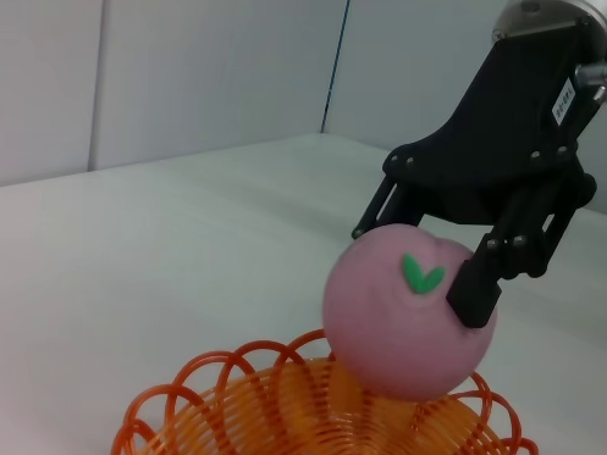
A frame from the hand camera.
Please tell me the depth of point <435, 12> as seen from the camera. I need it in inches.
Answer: Approximately 31.4 in.
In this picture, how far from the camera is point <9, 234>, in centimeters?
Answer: Approximately 45.8 cm.
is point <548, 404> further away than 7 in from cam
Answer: Yep.
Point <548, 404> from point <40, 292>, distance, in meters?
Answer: Approximately 0.270 m.
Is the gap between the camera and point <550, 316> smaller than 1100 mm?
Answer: Yep.
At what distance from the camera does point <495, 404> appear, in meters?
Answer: Approximately 0.370 m.
